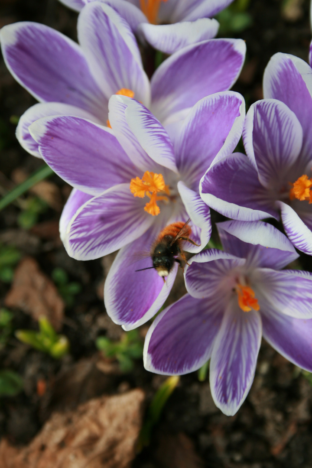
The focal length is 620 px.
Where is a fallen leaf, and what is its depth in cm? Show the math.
Location: (35, 293)
Opposite edges: (16, 268), (60, 327)
Span in pixels = sqrt((60 - 16)**2 + (327 - 268)**2) = 74 px
Real span ~ 2.8 cm
Depth = focal length * real span / span in pixels = 620 * 2.8 / 74 = 23.5 cm
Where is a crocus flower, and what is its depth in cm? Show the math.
Location: (136, 188)
Opposite edges: (106, 310), (211, 95)
Span in pixels = sqrt((211 - 106)**2 + (310 - 95)**2) = 239 px
Real span ~ 6.2 cm
Depth = focal length * real span / span in pixels = 620 * 6.2 / 239 = 16.1 cm
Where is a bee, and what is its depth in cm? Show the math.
Location: (170, 247)
Opposite edges: (157, 271), (188, 219)
Span in pixels = sqrt((188 - 157)**2 + (271 - 219)**2) = 61 px
Real span ~ 1.5 cm
Depth = focal length * real span / span in pixels = 620 * 1.5 / 61 = 15.2 cm
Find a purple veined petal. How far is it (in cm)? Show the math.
Location: (234, 359)
Opposite edges: (224, 413), (243, 312)
Span in pixels = sqrt((243 - 224)**2 + (413 - 312)**2) = 103 px
Real span ~ 2.7 cm
Depth = focal length * real span / span in pixels = 620 * 2.7 / 103 = 16.3 cm
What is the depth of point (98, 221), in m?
0.16
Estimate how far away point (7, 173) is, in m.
0.25
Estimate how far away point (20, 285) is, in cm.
23.4
